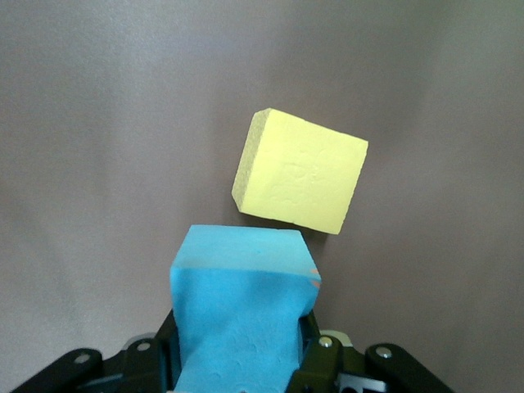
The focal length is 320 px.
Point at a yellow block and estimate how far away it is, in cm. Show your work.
Location: (300, 171)
Opposite edges: (284, 221), (312, 124)
Span in the image = sqrt((312 - 284)^2 + (221 - 124)^2) = 101 px
Real span ≈ 5.7 cm
Distance = focal length * real span / span in the image = 320 * 5.7 / 101 = 18.1 cm
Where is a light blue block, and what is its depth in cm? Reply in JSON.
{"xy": [242, 279], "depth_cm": 12.3}
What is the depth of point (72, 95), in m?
0.20
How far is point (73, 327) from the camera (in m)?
0.24
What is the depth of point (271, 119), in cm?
16.8
